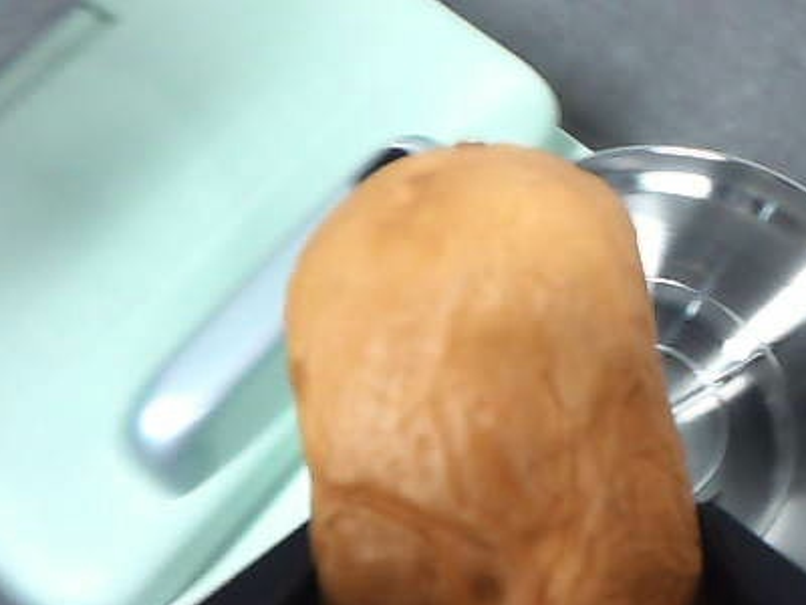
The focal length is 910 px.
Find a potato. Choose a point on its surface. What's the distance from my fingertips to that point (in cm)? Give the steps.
Where the fingertips would meet: pixel (523, 535), depth: about 12.3 cm
Potato: pixel (506, 543), depth: about 10.1 cm
Forward = object depth - fingertip depth = 10.1 - 12.3 = -2.2 cm
Right of the fingertips: about -0.2 cm
Down from the fingertips: about -0.5 cm
Total distance = sqrt(forward^2 + right^2 + down^2) = sqrt((-2.2)^2 + (-0.2)^2 + (-0.5)^2) = 2.3 cm
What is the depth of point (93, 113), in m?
0.332
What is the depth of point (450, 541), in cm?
10.0
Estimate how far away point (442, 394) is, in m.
0.101
